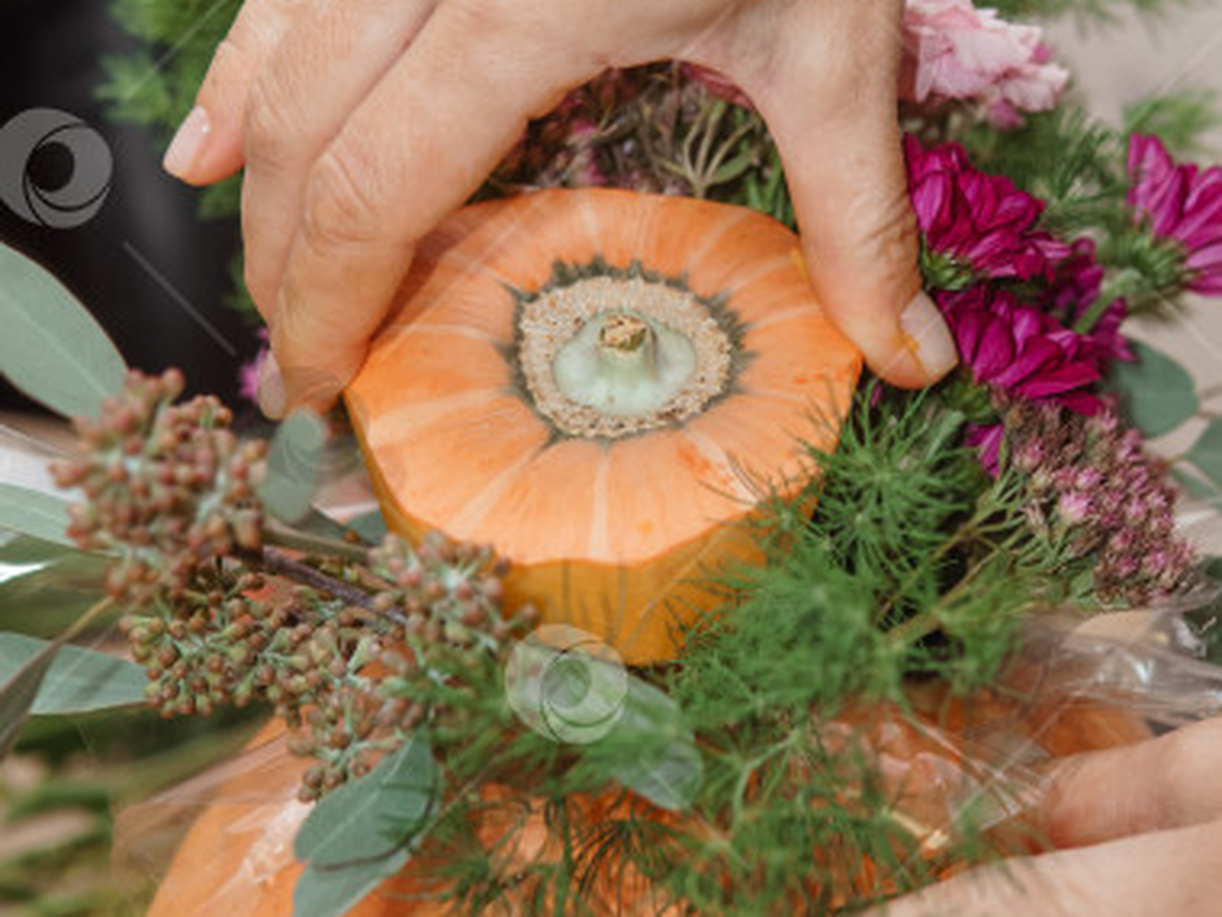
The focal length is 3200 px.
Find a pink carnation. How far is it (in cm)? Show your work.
Pixel: (975, 59)
Edge pixels: (905, 30), (1062, 94)
Apparent span = sqrt((1062 - 905)**2 + (94 - 30)**2) = 170 px
True span ~ 3.1 cm
Depth = focal length * true span / apparent span = 3200 * 3.1 / 170 = 58.4 cm
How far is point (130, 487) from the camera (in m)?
0.474
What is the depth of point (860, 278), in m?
0.542
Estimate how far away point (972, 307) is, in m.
0.558
